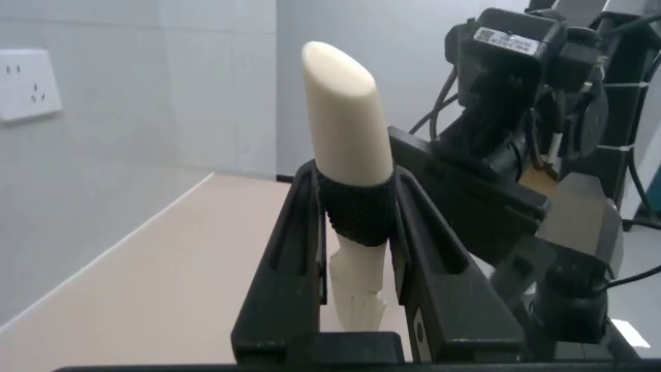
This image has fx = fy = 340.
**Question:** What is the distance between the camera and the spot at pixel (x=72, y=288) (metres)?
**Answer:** 0.547 metres.

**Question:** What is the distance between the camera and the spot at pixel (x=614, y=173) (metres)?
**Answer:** 0.390 metres.

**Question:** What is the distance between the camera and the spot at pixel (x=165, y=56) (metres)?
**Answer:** 0.732 metres.

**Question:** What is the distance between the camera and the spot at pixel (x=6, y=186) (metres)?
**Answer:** 0.461 metres.

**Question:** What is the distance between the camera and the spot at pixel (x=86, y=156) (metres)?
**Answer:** 0.577 metres.

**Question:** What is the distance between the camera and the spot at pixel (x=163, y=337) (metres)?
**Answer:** 0.473 metres.

